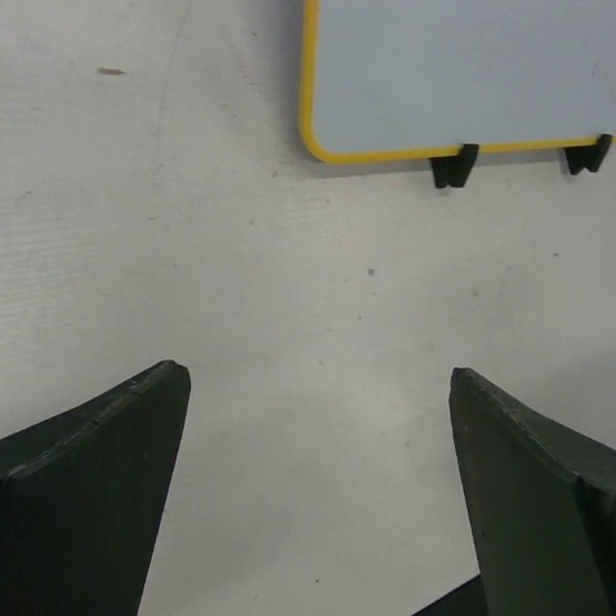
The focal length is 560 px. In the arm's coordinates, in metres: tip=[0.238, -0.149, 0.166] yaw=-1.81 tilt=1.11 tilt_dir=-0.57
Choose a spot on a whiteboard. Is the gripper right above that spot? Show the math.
Whiteboard: at (438, 74)
Going straight down, the gripper lands at: (156, 378)
Gap right in the image ≈ 0.144 m
Gap up in the image ≈ 0.182 m
Image right, in the arm's axes = (cos(yaw), sin(yaw)) = (cos(-1.81), sin(-1.81)) = (-0.237, -0.972)
Image up, in the arm's axes = (-sin(yaw), cos(yaw)) = (0.972, -0.237)
Move = gap right · image right + gap up · image up = 0.144 · (-0.237, -0.972) + 0.182 · (0.972, -0.237) = (0.143, -0.183) m
Target = tip + move = (0.238, -0.149) + (0.143, -0.183) = (0.381, -0.332) m
Distance to move = √(0.143² + (-0.183)²) = 0.232 m
Lined up (within 0.02 m)? 0.232 ≥ 0.02, so no
